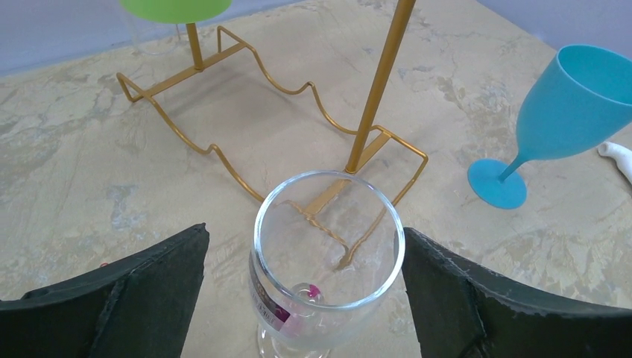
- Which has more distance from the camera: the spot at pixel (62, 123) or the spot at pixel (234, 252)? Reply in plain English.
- Comparing the spot at pixel (62, 123) and the spot at pixel (234, 252), the more distant object is the spot at pixel (62, 123).
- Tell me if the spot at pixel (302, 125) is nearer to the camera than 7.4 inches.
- No
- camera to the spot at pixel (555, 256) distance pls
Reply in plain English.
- The range from the camera to the spot at pixel (555, 256) is 13.8 inches.
